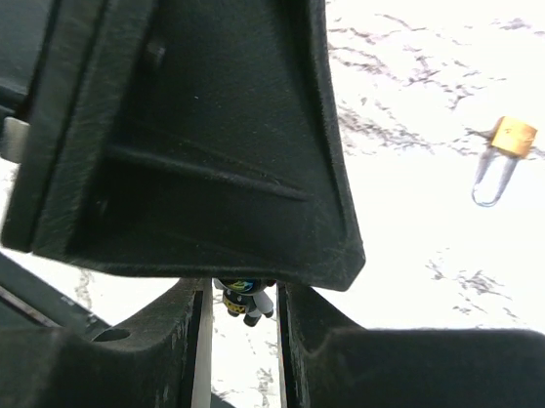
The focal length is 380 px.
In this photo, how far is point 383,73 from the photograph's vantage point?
0.318 metres

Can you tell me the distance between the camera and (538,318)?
32.1 centimetres

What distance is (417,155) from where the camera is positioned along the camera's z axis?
31.9 cm

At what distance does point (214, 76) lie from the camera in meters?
0.069

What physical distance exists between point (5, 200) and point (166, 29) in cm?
33.0

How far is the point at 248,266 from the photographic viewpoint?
0.089 meters

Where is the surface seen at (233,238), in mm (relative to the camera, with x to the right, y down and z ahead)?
(-9, 8, 86)

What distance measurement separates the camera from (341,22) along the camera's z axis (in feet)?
1.040

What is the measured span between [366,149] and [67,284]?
0.906 ft

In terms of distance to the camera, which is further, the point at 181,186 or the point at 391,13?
the point at 391,13

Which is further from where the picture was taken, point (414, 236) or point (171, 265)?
point (414, 236)

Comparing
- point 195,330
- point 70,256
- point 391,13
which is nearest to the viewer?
point 70,256

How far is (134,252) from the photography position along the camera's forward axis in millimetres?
73

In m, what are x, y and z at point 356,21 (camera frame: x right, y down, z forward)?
(0.069, -0.149, 0.317)

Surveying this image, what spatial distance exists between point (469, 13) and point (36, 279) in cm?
42.5

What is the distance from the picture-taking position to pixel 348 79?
31.8 centimetres

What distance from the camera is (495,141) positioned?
0.311m

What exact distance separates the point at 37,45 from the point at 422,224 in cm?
30.5

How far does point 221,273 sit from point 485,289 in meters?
0.308

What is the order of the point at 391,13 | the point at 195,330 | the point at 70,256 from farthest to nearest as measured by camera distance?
the point at 391,13 → the point at 195,330 → the point at 70,256

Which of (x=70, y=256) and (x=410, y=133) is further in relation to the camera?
(x=410, y=133)

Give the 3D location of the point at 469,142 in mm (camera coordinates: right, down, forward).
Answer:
(162, -51, 319)

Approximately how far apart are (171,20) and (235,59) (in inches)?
0.50
